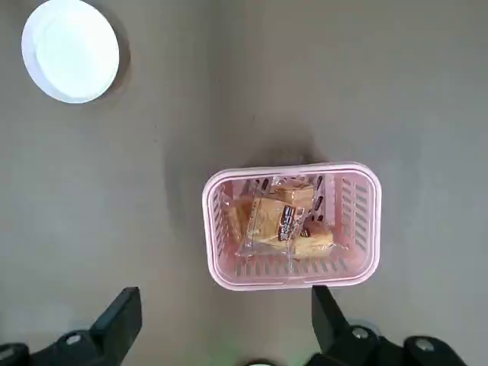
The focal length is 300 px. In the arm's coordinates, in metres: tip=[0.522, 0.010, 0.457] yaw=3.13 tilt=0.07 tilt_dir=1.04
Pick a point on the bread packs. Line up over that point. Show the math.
Bread packs: pixel (283, 222)
Spot straight below the gripper: (249, 172)
Gap right in the picture ≈ 0.058 m
Gap up in the picture ≈ -0.062 m
Picture right, in the arm's axes = (cos(yaw), sin(yaw)) = (cos(3.13), sin(3.13)) = (-1.000, 0.012)
Picture up, in the arm's axes = (-sin(yaw), cos(yaw)) = (-0.012, -1.000)
Move = gap right × picture right + gap up × picture up = 0.058 × (-1.000, 0.012) + (-0.062) × (-0.012, -1.000) = (-0.057, 0.063) m
Goal = tip + move = (0.522, 0.010) + (-0.057, 0.063) = (0.465, 0.073) m
Length of the move = √((-0.057)² + 0.063²) = 0.085 m
Lined up already (within 0.02 m)? 0.085 ≥ 0.02, so no
